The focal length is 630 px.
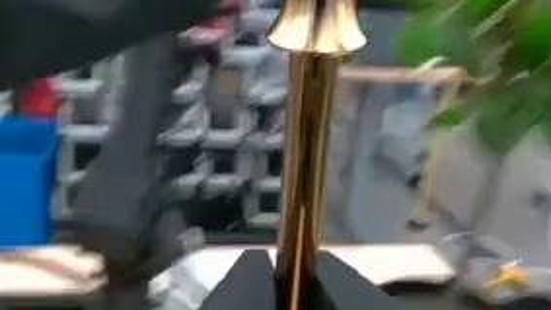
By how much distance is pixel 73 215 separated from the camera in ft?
1.714

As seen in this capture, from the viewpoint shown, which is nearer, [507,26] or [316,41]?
[316,41]

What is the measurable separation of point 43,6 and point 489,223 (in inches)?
116.82

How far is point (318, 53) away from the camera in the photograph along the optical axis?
8.2 centimetres

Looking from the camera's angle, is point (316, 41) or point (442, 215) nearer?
point (316, 41)

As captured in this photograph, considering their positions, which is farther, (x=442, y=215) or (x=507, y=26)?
(x=442, y=215)

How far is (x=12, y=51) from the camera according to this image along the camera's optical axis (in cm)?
16.8

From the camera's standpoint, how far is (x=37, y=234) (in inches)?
83.06

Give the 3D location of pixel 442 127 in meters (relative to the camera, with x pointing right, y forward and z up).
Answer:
(0.109, 0.428, 0.018)

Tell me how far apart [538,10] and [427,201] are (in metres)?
2.804

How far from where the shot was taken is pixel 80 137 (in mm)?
2096

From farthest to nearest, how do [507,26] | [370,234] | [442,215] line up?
[442,215] > [370,234] > [507,26]

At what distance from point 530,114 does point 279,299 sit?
0.312 m

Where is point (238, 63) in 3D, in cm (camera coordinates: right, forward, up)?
(-13.2, 215.8, 31.1)

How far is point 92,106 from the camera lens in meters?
2.107

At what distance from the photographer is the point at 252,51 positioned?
2141 millimetres

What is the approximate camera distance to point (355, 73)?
2181 mm

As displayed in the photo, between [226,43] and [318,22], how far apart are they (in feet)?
6.848

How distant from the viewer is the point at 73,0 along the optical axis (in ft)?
0.499

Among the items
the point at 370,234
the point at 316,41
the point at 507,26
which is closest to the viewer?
the point at 316,41

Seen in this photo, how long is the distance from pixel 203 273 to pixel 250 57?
1.538 metres

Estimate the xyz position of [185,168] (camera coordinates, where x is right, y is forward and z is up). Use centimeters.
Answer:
(-32.5, 224.0, -4.9)

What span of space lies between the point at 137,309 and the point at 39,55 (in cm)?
43.5
